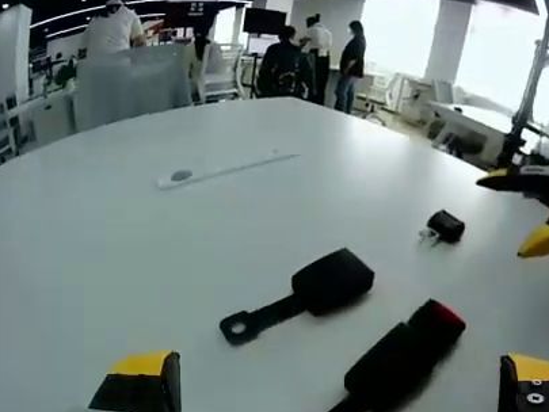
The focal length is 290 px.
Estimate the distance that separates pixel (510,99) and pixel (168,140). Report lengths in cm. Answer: 472.7 cm.
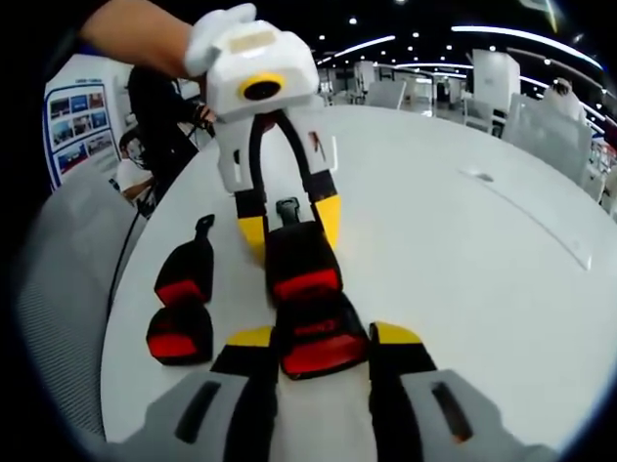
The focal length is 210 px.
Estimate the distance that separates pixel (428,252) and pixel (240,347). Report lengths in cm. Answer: 16.9 cm.
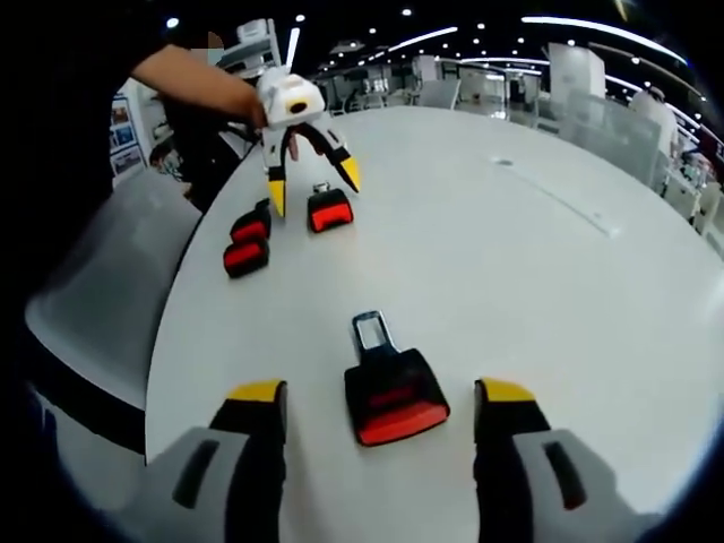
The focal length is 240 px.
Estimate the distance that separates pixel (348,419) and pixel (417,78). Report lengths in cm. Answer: 662.9 cm.
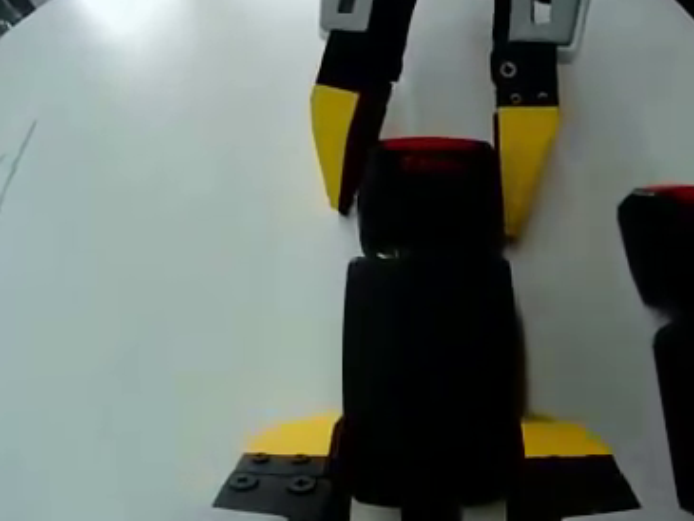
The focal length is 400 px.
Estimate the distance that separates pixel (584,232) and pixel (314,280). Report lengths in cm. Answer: 11.0 cm.
